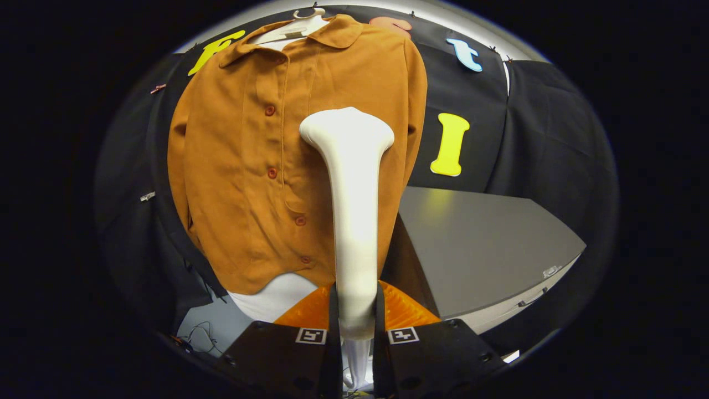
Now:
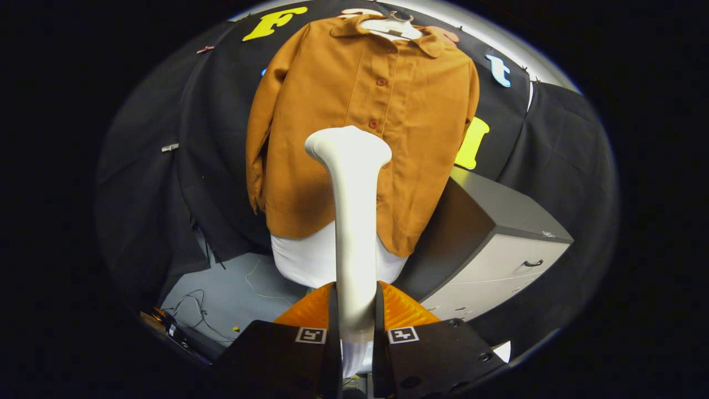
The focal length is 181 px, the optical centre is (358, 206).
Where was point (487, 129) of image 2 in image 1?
[467, 125]
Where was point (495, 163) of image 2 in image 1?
[483, 163]
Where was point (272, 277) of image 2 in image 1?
hidden
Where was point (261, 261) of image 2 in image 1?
hidden
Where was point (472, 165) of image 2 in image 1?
[456, 171]
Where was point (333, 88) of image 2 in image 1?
[222, 137]
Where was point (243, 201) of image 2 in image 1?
hidden
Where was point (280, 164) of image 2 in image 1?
[205, 230]
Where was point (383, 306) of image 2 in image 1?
on the gripper
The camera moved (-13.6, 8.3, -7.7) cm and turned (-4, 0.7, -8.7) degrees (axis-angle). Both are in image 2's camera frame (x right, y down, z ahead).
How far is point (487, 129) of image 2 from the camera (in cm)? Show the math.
In image 1: (467, 125)
Lens distortion: too large to triangulate
Estimated depth ≈ 67.9 cm
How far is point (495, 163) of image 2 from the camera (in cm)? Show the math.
In image 1: (483, 163)
Lens distortion: too large to triangulate
Estimated depth ≈ 79.4 cm
